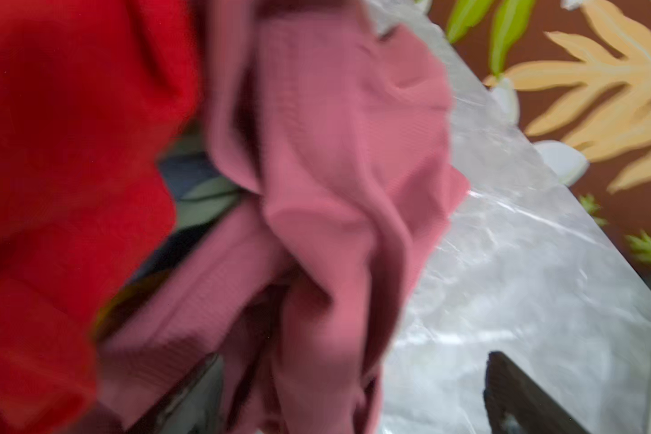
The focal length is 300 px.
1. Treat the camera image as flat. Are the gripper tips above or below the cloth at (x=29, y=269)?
below
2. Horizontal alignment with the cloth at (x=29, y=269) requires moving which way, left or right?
left
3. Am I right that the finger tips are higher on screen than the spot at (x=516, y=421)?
yes
